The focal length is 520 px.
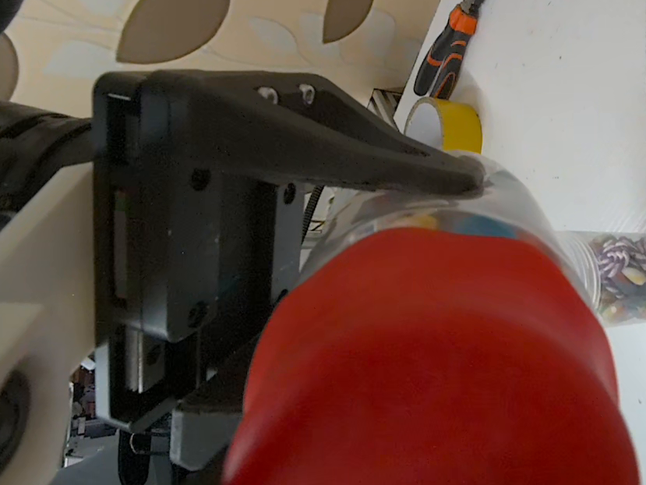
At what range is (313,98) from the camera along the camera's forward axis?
170 mm

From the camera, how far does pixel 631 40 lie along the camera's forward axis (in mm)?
336

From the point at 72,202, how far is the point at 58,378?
0.161ft

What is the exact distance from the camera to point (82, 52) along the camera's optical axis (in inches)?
26.64

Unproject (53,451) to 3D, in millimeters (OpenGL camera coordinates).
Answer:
(-48, -36, -122)

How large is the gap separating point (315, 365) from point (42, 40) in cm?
69.8

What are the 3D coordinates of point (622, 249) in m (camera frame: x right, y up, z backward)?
(0.173, -0.006, -0.275)

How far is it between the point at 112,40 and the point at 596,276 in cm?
61.0

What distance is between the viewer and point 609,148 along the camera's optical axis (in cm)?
35.9

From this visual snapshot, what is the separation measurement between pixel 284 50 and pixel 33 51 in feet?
0.882

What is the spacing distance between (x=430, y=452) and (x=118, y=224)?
0.113m

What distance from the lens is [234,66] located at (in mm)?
709

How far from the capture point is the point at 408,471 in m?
0.077

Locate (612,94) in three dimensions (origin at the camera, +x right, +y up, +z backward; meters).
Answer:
(0.222, 0.105, -0.355)

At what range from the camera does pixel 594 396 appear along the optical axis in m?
0.071

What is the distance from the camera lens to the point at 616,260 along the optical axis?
27.0 centimetres

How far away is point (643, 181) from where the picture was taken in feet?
1.089
